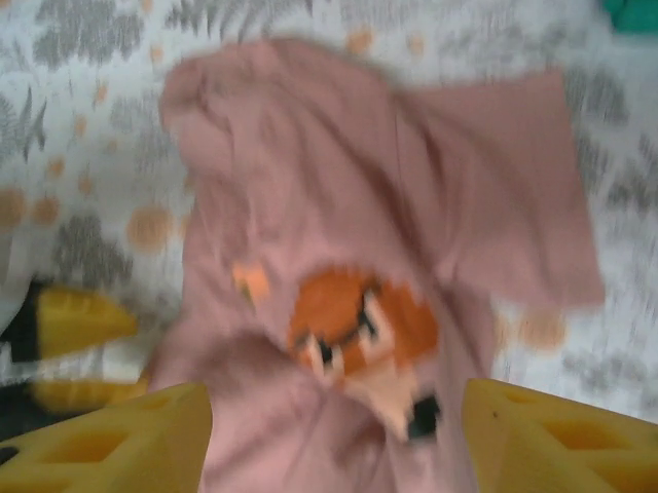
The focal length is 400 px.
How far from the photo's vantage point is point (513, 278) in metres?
0.267

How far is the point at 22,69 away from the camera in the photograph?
0.384m

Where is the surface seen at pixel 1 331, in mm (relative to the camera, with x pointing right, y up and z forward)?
(-195, -50, 234)

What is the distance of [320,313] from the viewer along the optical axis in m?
0.239

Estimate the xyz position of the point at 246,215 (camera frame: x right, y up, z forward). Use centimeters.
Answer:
(-6.3, 2.3, 29.5)

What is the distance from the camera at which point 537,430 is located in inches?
2.61

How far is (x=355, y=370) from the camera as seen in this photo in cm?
21.8

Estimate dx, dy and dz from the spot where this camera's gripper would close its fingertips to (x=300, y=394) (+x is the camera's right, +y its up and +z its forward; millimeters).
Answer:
(-21, -59, 160)

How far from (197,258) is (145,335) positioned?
73mm

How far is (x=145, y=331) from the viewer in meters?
0.309

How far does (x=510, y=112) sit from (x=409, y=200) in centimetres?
10.1

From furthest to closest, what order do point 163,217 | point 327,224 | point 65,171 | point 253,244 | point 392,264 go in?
1. point 65,171
2. point 163,217
3. point 253,244
4. point 327,224
5. point 392,264

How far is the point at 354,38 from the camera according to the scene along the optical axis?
323 millimetres

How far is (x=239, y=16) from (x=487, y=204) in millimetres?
265

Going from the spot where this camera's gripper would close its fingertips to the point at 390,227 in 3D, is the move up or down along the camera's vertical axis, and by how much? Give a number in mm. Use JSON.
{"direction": "up", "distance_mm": 47}

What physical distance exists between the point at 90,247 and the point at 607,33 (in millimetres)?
430

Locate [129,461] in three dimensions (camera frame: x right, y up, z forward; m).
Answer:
(-0.030, -0.032, 0.059)

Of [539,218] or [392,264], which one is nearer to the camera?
[392,264]

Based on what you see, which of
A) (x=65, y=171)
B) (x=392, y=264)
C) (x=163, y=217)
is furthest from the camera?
(x=65, y=171)

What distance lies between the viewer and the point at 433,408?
0.650ft

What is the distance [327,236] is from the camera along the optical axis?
254 millimetres

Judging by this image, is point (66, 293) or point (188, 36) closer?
point (66, 293)

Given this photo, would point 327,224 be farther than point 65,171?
No

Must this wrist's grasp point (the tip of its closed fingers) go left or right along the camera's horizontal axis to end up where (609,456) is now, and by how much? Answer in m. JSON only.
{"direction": "right", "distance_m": 0.040}

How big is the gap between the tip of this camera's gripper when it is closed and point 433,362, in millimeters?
129

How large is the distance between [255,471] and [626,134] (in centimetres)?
33.3
